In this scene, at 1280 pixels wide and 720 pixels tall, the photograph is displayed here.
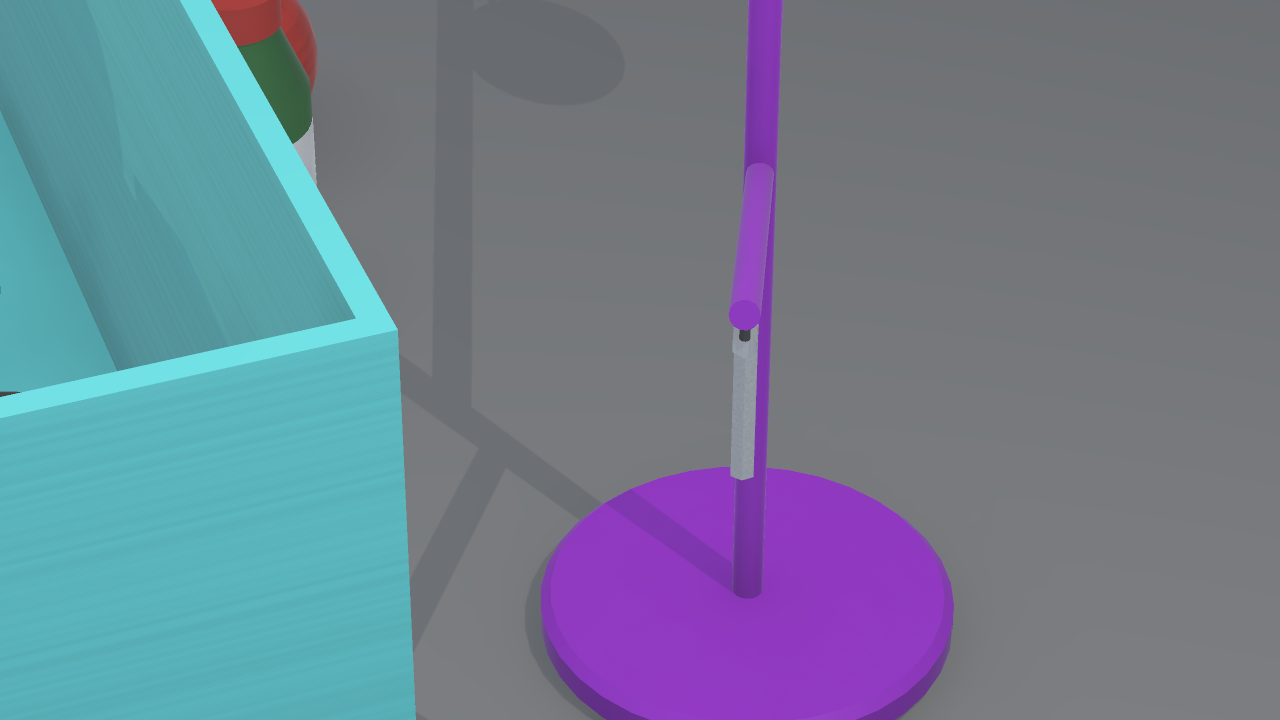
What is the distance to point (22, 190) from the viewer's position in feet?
3.936

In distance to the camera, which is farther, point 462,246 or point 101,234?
point 462,246

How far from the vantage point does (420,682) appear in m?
0.999

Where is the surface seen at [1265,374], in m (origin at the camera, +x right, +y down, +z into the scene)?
(0.206, 0.005, 1.122)

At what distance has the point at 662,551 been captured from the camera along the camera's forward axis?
3.365ft

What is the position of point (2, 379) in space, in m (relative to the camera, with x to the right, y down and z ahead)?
(-0.208, 0.006, 1.111)

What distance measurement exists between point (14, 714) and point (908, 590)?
0.317m

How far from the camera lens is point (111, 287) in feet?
3.573

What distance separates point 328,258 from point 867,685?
0.857ft

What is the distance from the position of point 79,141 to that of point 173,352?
4.40 inches

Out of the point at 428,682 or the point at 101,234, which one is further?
the point at 101,234

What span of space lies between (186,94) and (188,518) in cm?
16.6

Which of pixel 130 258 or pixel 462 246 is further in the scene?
pixel 462 246

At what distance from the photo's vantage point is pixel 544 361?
3.693ft

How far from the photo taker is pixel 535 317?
114.5cm

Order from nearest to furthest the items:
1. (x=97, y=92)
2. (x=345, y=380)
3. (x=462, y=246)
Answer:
(x=345, y=380) < (x=97, y=92) < (x=462, y=246)

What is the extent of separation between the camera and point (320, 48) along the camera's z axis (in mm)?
1283

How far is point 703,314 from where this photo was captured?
114.7cm

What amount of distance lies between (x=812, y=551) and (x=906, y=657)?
2.12 inches

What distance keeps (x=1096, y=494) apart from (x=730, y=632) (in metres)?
0.144

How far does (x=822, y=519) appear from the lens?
103.8cm

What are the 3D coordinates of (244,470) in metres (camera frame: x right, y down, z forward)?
(-0.090, 0.025, 0.773)

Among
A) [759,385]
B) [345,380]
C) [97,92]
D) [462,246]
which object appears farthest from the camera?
[462,246]
